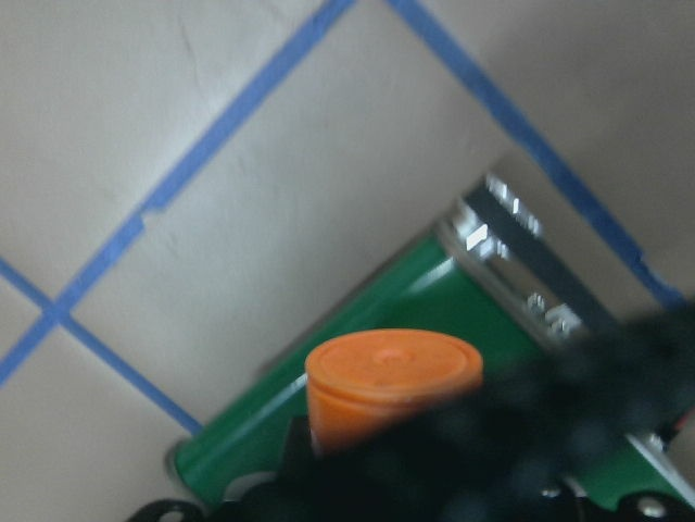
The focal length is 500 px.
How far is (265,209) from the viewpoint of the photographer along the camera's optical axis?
9.49 inches

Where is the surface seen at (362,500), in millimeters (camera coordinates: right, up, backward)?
(3, -51, -109)

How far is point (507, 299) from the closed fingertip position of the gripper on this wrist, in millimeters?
62

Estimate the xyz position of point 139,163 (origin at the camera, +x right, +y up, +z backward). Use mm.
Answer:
(-101, 47, -240)

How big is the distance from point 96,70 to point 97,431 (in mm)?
205

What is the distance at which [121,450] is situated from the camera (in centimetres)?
30.4

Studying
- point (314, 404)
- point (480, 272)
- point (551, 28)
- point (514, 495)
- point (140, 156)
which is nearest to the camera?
point (514, 495)

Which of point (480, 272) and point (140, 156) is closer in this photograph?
point (480, 272)

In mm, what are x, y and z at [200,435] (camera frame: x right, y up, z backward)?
(-63, -72, -211)

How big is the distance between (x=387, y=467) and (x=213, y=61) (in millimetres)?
186

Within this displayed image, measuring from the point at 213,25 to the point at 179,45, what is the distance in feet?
0.058

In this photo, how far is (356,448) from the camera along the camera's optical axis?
120mm

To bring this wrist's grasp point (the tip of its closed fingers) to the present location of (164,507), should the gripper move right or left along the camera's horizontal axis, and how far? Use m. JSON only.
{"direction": "left", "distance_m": 0.051}

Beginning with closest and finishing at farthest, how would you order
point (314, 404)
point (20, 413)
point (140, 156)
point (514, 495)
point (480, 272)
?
point (514, 495) < point (314, 404) < point (480, 272) < point (140, 156) < point (20, 413)

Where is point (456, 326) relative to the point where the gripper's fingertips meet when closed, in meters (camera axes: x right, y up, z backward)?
(0.025, 0.035, -0.015)

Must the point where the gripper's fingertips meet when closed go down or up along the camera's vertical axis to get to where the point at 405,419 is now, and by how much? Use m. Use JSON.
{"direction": "up", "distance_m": 0.020}

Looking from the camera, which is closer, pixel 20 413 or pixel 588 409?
pixel 588 409

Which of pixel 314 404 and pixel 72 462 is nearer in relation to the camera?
pixel 314 404

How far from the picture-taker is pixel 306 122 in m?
0.226

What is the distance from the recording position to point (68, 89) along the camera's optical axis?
0.760 feet

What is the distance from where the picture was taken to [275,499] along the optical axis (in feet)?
0.359

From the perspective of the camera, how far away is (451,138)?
0.726 feet

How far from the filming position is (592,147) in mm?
217

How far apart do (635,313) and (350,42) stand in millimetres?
183

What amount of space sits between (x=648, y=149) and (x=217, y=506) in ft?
0.779

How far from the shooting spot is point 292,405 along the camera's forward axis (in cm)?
19.2

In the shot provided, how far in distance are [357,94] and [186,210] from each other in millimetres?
100
